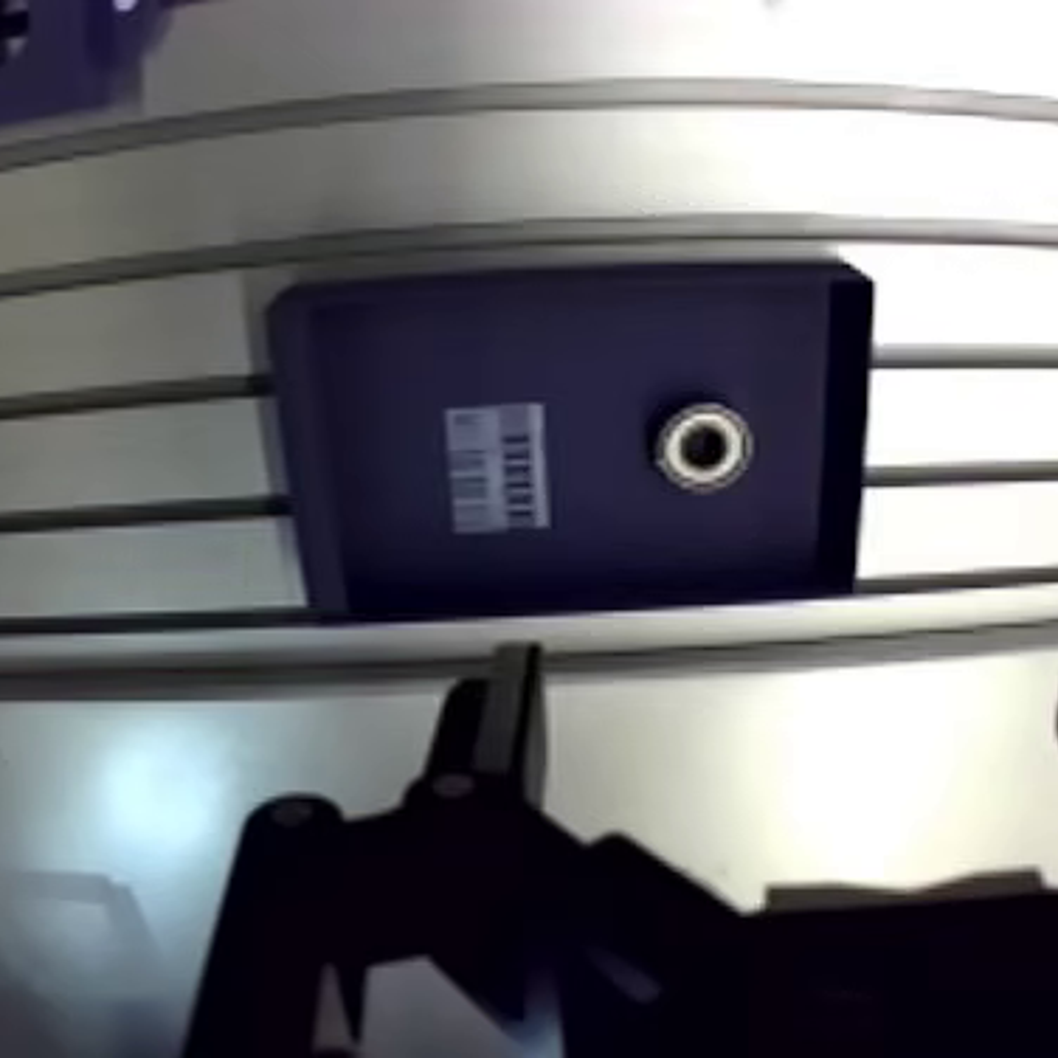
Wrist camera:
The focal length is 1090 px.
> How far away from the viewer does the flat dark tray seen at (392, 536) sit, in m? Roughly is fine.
The flat dark tray seen at (392, 536) sits about 0.41m away.
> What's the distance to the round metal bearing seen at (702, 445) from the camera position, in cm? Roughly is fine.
Depth: 40cm.
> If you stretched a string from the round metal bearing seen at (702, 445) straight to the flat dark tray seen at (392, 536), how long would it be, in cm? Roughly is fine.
Looks like 12cm.
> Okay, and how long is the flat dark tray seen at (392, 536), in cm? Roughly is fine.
Around 21cm, longest side.
